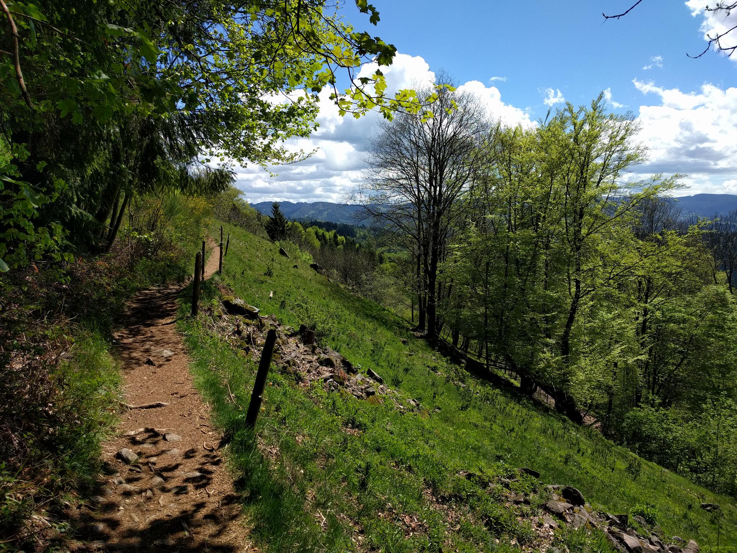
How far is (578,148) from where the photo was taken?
1761cm

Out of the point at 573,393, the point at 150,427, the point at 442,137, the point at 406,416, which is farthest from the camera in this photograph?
the point at 442,137

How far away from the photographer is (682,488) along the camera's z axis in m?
13.1

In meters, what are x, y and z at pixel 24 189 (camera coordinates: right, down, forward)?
(-2.20, -0.55, 2.20)

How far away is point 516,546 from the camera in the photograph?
602 cm

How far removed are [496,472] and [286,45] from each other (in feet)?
30.9

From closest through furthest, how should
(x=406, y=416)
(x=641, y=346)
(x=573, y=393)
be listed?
1. (x=406, y=416)
2. (x=573, y=393)
3. (x=641, y=346)

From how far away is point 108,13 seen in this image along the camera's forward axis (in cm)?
657

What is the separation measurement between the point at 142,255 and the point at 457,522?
43.5 ft

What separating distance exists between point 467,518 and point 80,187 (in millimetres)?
10702

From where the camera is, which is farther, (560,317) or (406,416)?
(560,317)

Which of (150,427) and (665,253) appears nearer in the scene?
(150,427)

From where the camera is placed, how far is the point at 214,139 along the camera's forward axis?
982 cm

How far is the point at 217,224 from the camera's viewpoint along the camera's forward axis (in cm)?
2867

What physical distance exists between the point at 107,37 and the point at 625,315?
1015 inches

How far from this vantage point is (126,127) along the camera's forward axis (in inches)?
324

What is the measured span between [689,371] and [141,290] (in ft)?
116

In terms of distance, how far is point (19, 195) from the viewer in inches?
103

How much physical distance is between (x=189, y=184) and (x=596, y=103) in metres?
18.8

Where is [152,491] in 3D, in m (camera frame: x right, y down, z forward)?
(-2.61, 2.59, 4.15)

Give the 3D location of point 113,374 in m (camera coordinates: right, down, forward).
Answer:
(-4.56, 1.75, 6.15)

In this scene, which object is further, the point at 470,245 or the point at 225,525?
the point at 470,245

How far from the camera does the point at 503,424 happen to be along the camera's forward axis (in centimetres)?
1200
